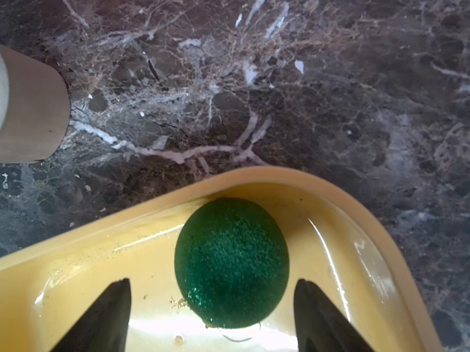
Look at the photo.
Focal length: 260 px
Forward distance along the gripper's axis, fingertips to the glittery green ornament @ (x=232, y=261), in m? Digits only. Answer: 0.015
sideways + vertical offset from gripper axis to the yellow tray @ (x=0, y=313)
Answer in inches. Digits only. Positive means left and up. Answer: 5.2, -2.8
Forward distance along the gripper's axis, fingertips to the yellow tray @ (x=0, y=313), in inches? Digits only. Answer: 1.5
